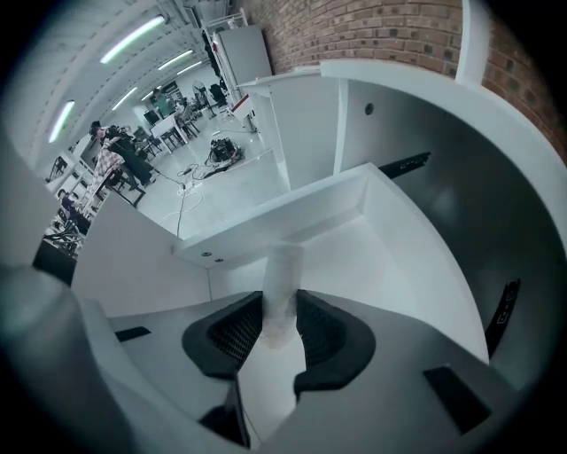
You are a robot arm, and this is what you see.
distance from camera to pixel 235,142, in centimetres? 164.1
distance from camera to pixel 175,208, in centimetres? 111.9
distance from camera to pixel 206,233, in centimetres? 14.7
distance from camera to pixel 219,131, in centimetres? 210.4
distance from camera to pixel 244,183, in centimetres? 110.4
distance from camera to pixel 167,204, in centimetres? 119.3
